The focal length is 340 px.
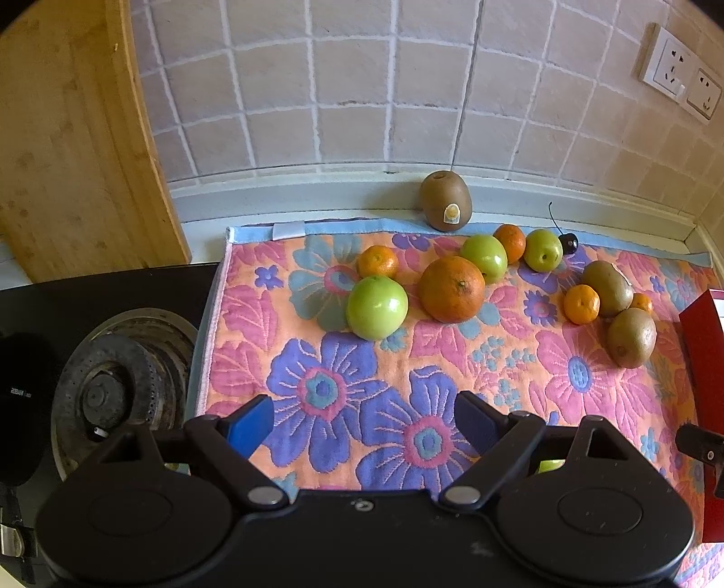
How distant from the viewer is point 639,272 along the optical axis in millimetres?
347

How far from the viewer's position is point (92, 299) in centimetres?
31.1

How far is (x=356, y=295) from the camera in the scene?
0.887 ft

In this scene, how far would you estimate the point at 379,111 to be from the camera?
11.70 inches

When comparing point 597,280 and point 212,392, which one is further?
point 597,280

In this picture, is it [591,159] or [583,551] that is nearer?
[583,551]

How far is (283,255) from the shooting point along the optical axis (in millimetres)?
328

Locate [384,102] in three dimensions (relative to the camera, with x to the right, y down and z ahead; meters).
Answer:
(0.020, -0.213, 0.289)

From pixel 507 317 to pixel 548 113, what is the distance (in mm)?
237

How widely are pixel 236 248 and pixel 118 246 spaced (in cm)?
15.0

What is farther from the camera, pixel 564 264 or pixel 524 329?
pixel 564 264

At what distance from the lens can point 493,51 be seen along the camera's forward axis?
23.1cm

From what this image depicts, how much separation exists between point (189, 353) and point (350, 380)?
151mm

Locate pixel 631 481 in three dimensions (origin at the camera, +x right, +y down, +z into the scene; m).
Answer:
(0.060, 0.037, 0.052)

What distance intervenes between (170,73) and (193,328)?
0.261 metres

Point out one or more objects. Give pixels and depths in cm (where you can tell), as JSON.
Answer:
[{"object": "gas burner", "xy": [113, 389], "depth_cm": 22.0}, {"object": "wooden board", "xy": [67, 136]}]

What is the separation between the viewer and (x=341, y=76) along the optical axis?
0.261 metres

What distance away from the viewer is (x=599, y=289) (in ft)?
0.968
